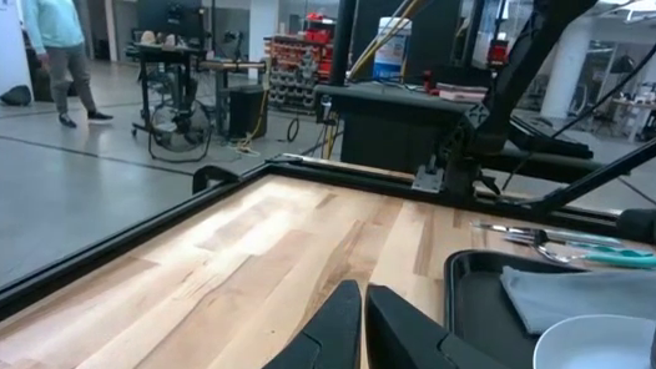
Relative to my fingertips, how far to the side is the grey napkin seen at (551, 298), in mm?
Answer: right: 243 mm
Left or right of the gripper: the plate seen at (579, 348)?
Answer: right
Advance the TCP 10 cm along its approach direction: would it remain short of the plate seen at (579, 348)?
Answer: yes
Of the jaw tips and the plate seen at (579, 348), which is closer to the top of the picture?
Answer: the jaw tips
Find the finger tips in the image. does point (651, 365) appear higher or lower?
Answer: lower
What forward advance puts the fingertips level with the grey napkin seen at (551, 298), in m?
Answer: around 0.302 m
